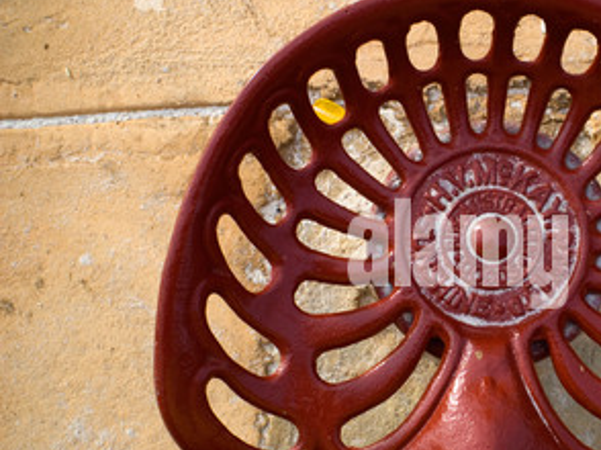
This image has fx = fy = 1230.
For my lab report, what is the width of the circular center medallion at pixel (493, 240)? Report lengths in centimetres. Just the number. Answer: 11.2
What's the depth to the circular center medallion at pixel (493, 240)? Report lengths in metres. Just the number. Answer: 0.786
